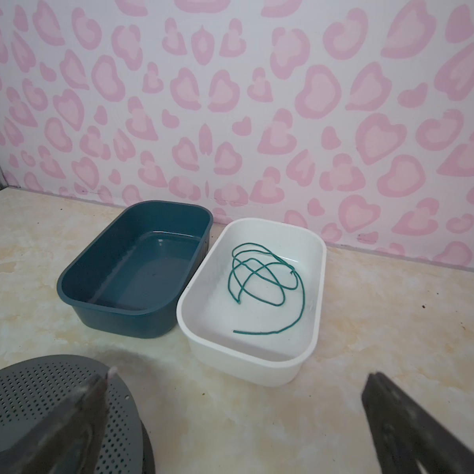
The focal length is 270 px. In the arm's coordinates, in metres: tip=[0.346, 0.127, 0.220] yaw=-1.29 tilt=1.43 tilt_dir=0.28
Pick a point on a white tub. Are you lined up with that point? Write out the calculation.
White tub: pixel (244, 365)
Where the gripper would land if lowered straight down: below the picture
Offset right in the picture: about 0.012 m
Offset up in the picture: about 0.107 m
Picture right, in the arm's axes = (cos(yaw), sin(yaw)) = (cos(-1.29), sin(-1.29)) = (0.277, -0.961)
Picture up, in the arm's axes = (-sin(yaw), cos(yaw)) = (0.961, 0.277)
Move = offset right * picture right + offset up * picture up = 0.012 * (0.277, -0.961) + 0.107 * (0.961, 0.277) = (0.106, 0.018) m
New position = tip + move = (0.346, 0.127) + (0.106, 0.018) = (0.452, 0.145) m
Length of the move = sqrt(0.106^2 + 0.018^2) = 0.108 m
Lined up (within 0.02 m)? 0.108 >= 0.02, so no
